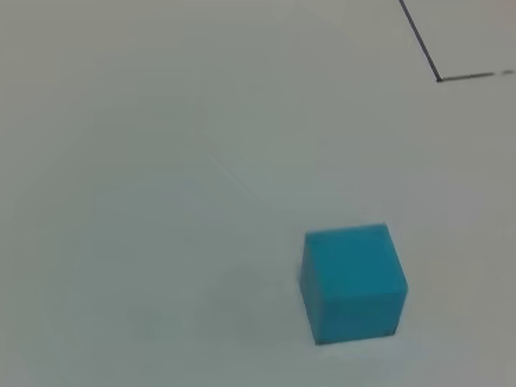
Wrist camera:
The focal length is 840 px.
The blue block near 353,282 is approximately two inches in width.
